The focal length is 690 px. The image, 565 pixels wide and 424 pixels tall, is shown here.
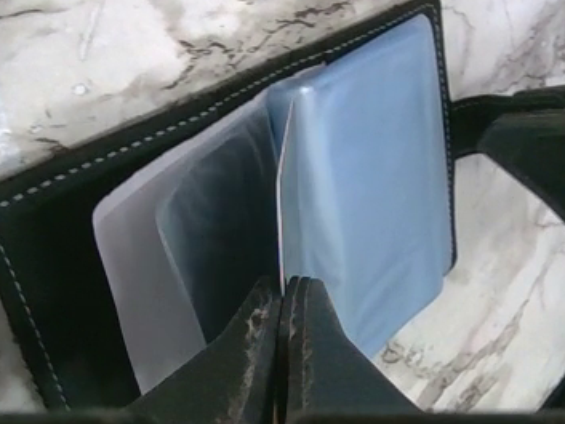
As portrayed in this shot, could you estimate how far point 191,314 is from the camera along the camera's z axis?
0.175m

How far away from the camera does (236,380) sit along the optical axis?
8.9 cm

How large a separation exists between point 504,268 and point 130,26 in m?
0.217

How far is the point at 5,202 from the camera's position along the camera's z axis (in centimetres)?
13.4

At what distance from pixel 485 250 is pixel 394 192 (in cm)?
9.4

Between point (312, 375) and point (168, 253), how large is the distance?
0.269 ft

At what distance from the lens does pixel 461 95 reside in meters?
0.250

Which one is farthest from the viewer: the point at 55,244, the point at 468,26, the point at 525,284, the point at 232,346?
the point at 525,284

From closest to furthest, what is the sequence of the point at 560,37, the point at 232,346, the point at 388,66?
the point at 232,346
the point at 388,66
the point at 560,37

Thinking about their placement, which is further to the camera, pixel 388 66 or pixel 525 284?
pixel 525 284

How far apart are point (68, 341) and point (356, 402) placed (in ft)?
0.287

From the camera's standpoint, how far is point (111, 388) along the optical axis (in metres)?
0.162

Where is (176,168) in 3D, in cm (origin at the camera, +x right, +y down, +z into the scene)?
(-2.4, -1.0, 16.0)

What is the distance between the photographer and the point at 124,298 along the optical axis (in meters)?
0.158

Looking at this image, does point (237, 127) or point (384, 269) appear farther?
point (384, 269)

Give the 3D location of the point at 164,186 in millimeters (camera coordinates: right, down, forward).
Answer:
(-26, -6, 159)

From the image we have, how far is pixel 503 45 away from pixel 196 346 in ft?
0.553

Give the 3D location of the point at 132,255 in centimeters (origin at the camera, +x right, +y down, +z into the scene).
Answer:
(-3.3, 1.0, 15.8)

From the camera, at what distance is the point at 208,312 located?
0.180 meters

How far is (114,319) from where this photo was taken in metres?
0.158

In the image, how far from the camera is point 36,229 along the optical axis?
13.9 cm

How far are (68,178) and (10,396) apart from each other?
47mm
